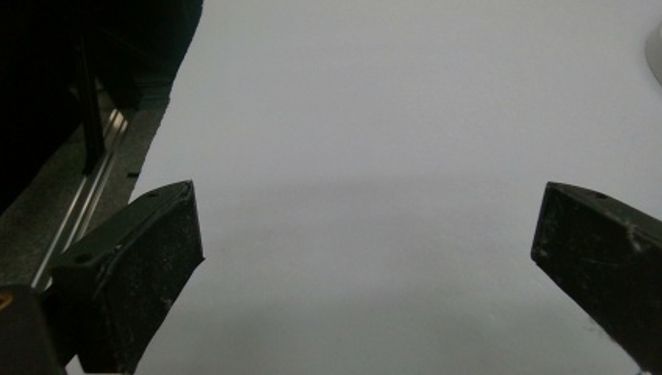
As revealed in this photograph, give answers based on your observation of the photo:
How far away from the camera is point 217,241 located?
0.140m

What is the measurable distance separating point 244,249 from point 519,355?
10.4 cm

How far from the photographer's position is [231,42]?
24.0 cm

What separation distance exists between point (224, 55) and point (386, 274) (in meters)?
0.183

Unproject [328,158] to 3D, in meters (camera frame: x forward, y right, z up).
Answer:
(0.164, -0.001, 0.014)

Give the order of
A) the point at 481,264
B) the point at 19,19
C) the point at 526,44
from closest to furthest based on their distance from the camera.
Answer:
the point at 481,264 < the point at 526,44 < the point at 19,19

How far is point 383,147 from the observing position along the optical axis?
16.7 cm

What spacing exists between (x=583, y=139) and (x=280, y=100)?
15.9 centimetres

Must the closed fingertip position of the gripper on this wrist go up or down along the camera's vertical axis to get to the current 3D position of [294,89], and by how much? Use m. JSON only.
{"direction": "up", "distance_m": 0.059}

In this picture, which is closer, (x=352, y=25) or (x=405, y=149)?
(x=405, y=149)

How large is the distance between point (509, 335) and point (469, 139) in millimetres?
93

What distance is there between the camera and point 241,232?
142mm

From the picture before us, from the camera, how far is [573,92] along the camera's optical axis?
191 mm

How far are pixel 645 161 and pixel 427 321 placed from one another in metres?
0.134

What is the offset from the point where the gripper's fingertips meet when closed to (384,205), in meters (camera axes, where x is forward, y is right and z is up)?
(0.034, 0.013, -0.006)

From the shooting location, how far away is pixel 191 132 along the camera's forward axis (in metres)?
0.178

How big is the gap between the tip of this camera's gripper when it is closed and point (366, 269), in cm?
3.5

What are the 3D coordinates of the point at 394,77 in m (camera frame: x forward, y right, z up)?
(0.206, 0.038, 0.067)

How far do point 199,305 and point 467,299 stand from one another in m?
0.098

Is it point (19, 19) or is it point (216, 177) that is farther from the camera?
point (19, 19)

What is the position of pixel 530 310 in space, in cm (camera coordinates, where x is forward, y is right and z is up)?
(11.6, 6.9, -4.2)

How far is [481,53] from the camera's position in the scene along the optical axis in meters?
0.221

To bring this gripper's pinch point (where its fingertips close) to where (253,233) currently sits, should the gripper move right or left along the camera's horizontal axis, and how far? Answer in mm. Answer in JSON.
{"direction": "left", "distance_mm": 42}

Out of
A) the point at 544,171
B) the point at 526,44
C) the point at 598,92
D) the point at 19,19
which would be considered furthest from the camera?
the point at 19,19

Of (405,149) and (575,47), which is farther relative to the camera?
(575,47)

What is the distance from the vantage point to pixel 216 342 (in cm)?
11.7

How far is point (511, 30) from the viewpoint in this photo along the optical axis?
23.9 centimetres
